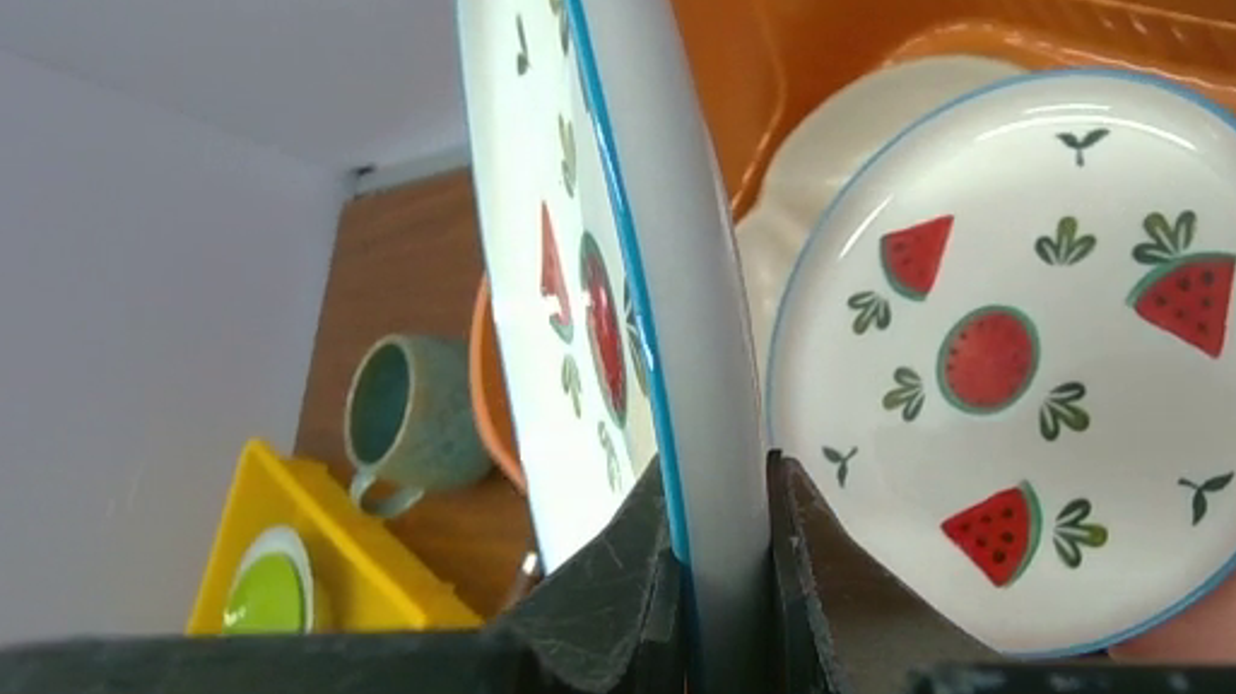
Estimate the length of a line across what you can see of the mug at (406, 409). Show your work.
Physical size ≈ 10.8 cm
Opposite edges: (391, 335), (423, 493)
Size in the image = √((423 − 391)² + (493 − 335)²) = 161 px
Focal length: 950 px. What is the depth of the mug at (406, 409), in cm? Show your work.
Distance = focal length × physical size ÷ size in the image = 950 × 10.8 ÷ 161 = 63.7 cm
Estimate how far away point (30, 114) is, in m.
0.785
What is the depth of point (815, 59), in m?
0.442
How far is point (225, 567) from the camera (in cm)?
83.4
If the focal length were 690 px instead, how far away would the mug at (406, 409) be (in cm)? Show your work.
Distance = focal length × physical size ÷ size in the image = 690 × 10.8 ÷ 161 = 46.3 cm
